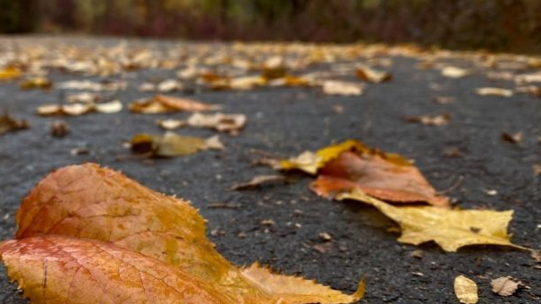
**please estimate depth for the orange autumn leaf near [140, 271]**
about 18 centimetres

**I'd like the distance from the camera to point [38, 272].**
about 17 centimetres

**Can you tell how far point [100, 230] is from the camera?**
about 19 centimetres

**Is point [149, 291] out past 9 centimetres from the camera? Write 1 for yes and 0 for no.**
1

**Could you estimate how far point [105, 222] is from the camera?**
about 19 centimetres

